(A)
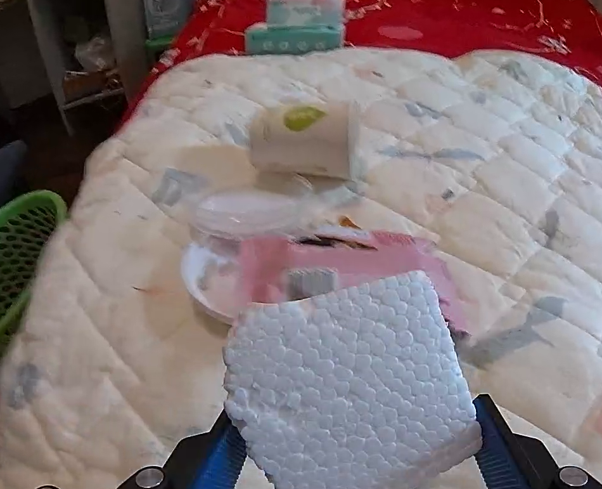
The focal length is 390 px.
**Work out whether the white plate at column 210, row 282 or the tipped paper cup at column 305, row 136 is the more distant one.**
the tipped paper cup

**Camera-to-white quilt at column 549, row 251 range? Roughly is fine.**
26 cm

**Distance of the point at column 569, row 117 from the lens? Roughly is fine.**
46 cm

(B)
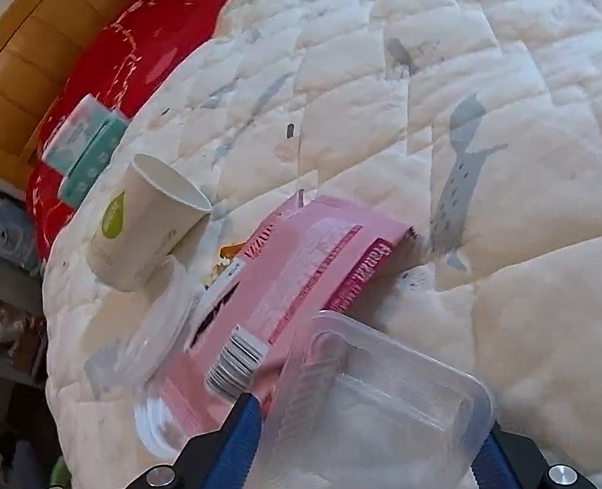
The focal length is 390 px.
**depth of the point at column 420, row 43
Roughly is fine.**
24 cm

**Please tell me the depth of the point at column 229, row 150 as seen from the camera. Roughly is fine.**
31 cm

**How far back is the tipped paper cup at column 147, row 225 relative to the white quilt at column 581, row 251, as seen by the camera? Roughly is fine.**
13 cm

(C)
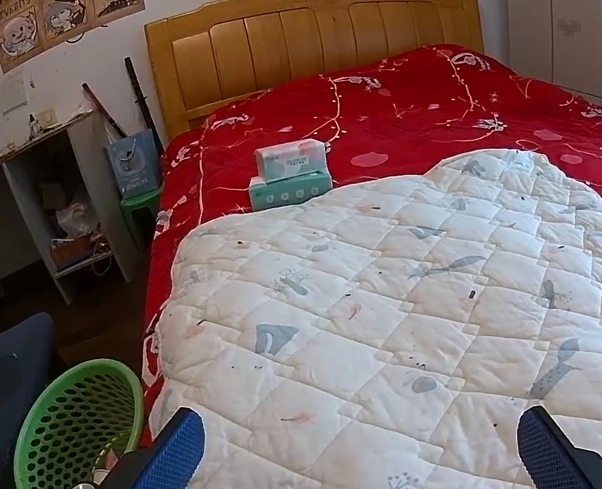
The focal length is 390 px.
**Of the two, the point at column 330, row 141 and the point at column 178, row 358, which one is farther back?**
the point at column 330, row 141

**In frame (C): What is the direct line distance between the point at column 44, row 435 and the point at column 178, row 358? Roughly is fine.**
36 cm

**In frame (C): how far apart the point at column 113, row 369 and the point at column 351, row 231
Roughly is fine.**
42 cm

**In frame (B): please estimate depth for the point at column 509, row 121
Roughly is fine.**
15 cm

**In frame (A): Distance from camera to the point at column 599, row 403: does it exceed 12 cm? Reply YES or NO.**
YES

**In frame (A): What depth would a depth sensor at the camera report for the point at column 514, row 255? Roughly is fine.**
26 cm

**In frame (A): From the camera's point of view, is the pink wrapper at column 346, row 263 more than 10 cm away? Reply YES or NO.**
YES

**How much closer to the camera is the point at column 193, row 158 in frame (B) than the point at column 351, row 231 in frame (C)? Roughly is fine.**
23 cm

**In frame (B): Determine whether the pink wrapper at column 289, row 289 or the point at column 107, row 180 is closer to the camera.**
the pink wrapper at column 289, row 289

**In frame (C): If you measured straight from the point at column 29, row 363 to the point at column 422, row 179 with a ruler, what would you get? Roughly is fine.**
86 cm

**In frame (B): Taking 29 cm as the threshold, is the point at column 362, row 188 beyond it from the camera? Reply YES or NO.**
NO

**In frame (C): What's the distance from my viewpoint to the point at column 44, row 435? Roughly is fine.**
49 cm

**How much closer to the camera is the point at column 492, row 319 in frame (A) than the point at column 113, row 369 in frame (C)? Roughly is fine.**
31 cm

